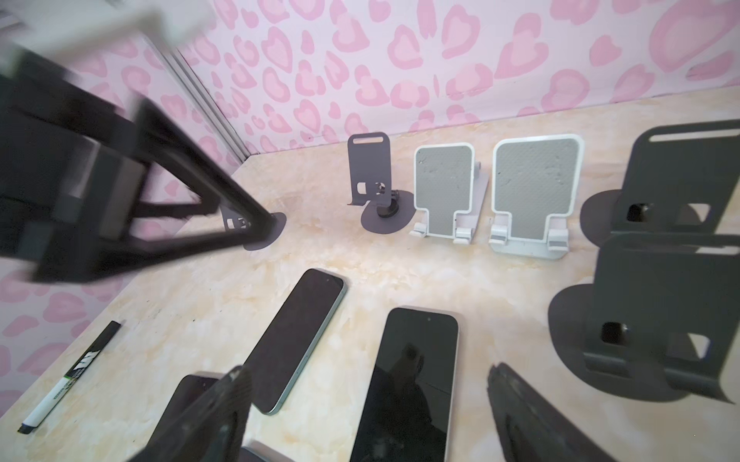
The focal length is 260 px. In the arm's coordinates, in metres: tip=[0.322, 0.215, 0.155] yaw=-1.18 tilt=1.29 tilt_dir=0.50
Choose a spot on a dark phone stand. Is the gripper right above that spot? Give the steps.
Dark phone stand: pixel (397, 214)
Going straight down, the gripper lands at: (439, 449)
Error right in the picture ~ -0.012 m
Error up in the picture ~ 0.249 m
Picture right, in the arm's axes = (cos(yaw), sin(yaw)) = (cos(-1.18), sin(-1.18)) = (0.381, -0.925)
Picture up, in the arm's axes = (-sin(yaw), cos(yaw)) = (0.925, 0.381)
Move = error right * picture right + error up * picture up = -0.012 * (0.381, -0.925) + 0.249 * (0.925, 0.381) = (0.226, 0.106) m
Target = tip + move = (0.322, 0.215) + (0.226, 0.106) = (0.548, 0.321) m
Distance to move = sqrt(0.226**2 + 0.106**2) = 0.250 m
Lined up (within 0.02 m)? 0.250 >= 0.02, so no
